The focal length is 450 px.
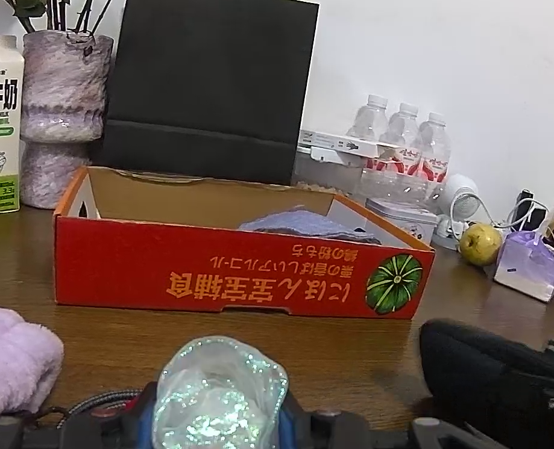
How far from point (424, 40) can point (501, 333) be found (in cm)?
54.0

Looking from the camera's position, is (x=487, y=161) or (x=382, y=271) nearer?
(x=382, y=271)

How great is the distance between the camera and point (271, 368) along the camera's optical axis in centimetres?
13.2

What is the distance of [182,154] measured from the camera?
0.585 meters

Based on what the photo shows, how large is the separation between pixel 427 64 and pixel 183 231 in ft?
2.064

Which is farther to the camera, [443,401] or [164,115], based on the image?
[164,115]

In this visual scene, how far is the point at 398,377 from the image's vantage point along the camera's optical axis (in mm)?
316

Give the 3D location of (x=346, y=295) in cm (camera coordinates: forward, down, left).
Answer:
(38.9, 6.1, -6.2)

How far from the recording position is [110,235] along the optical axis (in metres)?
0.309

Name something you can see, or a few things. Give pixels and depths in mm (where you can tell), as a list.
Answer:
- red cardboard box [239, 285]: 354 mm
- black paper bag [210, 86]: 573 mm
- pale purple cloth [305, 228]
- clear glittery bag [221, 435]

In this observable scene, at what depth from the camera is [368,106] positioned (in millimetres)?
735

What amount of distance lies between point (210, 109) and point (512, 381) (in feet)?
1.617

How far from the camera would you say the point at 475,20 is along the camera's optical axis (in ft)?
2.469

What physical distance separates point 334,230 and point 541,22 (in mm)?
784

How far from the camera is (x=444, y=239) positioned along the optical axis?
788 millimetres

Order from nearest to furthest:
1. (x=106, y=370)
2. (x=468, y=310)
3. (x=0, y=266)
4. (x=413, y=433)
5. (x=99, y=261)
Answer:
(x=413, y=433), (x=106, y=370), (x=99, y=261), (x=0, y=266), (x=468, y=310)

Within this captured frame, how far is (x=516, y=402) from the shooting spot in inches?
7.51

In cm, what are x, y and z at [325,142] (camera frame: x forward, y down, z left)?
(63.6, -11.7, -7.1)
